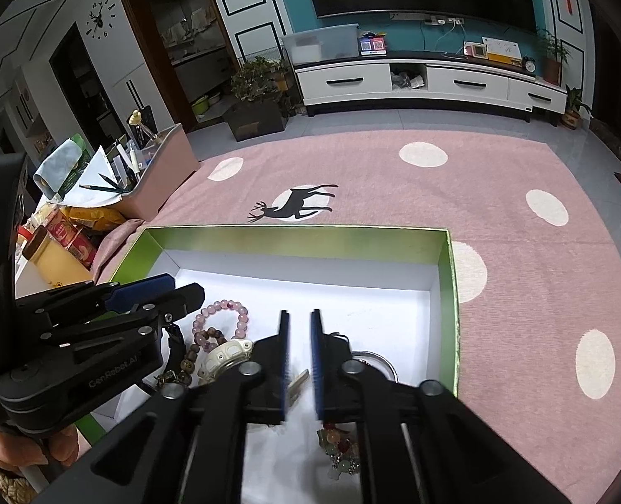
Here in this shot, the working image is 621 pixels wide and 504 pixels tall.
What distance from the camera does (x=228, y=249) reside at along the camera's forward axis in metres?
0.214

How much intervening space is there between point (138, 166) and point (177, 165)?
7.8 cm

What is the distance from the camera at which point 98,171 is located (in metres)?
0.362

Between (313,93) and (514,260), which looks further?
(313,93)

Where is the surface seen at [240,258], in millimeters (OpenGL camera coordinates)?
(-62, -6, -222)

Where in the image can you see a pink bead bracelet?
(221, 315)

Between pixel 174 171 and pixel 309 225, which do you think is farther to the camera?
pixel 174 171

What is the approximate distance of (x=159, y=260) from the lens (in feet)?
0.807

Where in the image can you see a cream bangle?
[226, 355]

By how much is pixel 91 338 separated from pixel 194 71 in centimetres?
338.6

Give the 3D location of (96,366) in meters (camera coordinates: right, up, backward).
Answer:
(-0.076, -0.041, -0.060)

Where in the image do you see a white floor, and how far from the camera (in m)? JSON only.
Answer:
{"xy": [347, 307], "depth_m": 0.204}

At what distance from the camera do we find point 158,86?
5.791 ft

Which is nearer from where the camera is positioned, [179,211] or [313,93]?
[179,211]

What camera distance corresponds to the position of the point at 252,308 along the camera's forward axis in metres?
0.223

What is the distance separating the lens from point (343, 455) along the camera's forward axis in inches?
4.73

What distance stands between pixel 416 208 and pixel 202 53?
3578 mm

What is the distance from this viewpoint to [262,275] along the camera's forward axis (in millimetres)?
233

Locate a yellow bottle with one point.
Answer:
(55, 265)

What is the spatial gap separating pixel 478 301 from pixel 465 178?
0.578ft

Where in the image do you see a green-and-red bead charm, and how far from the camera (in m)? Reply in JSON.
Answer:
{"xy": [339, 448], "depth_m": 0.123}

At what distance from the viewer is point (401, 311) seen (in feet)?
0.625
